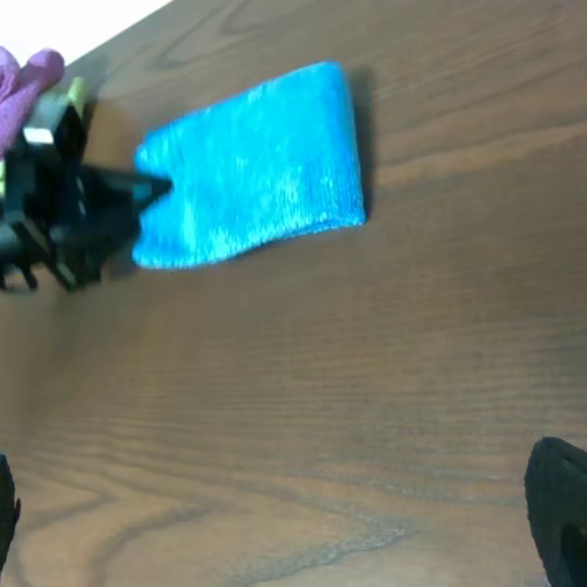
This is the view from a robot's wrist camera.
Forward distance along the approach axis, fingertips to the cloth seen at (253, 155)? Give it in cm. about 27.9 cm
